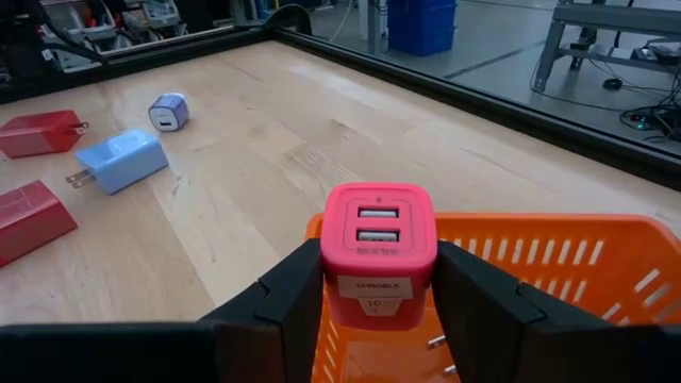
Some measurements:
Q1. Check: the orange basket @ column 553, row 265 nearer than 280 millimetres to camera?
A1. Yes.

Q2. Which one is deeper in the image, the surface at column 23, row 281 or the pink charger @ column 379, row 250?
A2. That would be the surface at column 23, row 281.

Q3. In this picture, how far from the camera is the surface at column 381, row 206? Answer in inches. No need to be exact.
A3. Looks like 4 inches.

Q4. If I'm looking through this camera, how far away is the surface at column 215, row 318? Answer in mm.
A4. It's roughly 58 millimetres from the lens.

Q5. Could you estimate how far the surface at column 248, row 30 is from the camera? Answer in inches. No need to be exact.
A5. I'd estimate 25 inches.

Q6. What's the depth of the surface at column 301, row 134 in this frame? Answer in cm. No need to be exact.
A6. Roughly 35 centimetres from the viewpoint.

